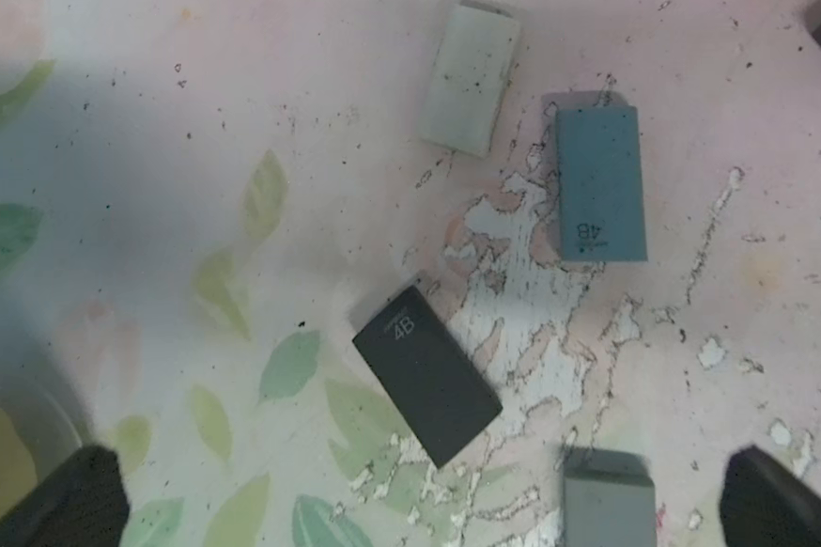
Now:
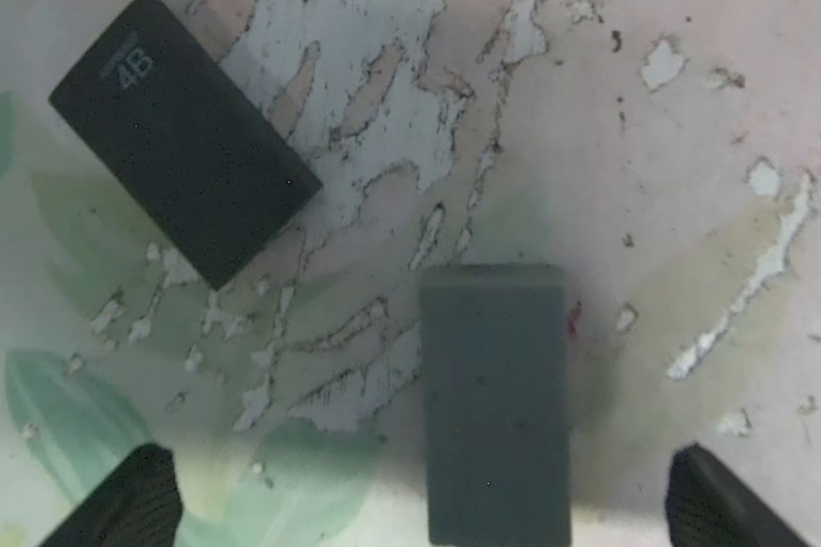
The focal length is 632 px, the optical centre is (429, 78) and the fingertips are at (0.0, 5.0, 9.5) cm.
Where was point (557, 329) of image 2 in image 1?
[651, 520]
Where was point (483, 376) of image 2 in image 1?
[602, 545]
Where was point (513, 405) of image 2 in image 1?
out of view
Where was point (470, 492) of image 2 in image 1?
out of view
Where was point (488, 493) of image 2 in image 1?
out of view
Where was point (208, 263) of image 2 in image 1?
[435, 450]
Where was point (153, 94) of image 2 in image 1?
[411, 342]
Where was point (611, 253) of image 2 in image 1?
[684, 473]
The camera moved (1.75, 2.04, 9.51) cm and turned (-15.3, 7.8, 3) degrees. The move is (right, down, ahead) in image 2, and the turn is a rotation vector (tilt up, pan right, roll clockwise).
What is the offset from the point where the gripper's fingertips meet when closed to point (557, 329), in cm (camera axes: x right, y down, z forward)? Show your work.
In image 1: (651, 520)
Lens distortion: small, but non-square pixels can throw off triangulation
Estimated depth ≈ 10.2 cm
Right of the camera ≈ 2.1 cm
Down from the camera ≈ 3.8 cm
Offset = (right, down, depth) - fingertips = (2.1, 3.8, 10.2) - (0.0, 5.0, 9.5) = (2.1, -1.2, 0.7) cm
Would closing now pinch that exact spot? maybe
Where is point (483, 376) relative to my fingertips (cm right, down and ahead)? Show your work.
In image 1: (602, 545)
Lens distortion: small, but non-square pixels can throw off triangulation
Estimated depth ≈ 10.4 cm
Right of the camera ≈ 0.9 cm
Down from the camera ≈ 4.6 cm
Offset = (right, down, depth) - fingertips = (0.9, 4.6, 10.4) - (0.0, 5.0, 9.5) = (0.9, -0.4, 0.9) cm
Would closing now pinch that exact spot? maybe
